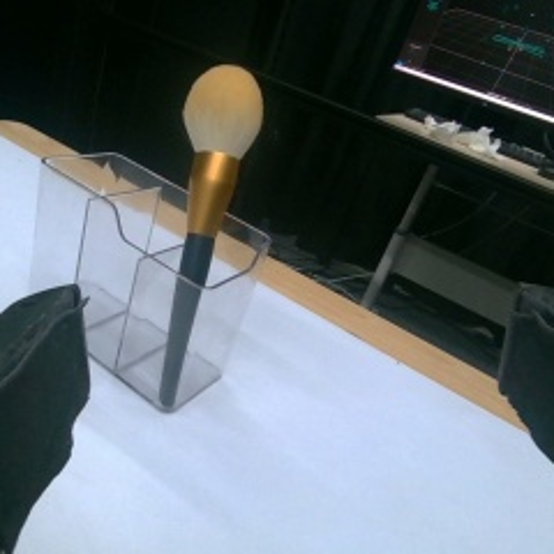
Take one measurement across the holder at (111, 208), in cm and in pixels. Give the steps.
Physical size ≈ 13.3 cm
Opposite edges: (37, 226), (234, 333)
Size in pixels = sqrt((234 - 37)^2 + (333 - 226)^2) = 224 px
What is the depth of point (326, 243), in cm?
228.6
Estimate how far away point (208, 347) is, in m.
0.28
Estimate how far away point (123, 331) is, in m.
0.28
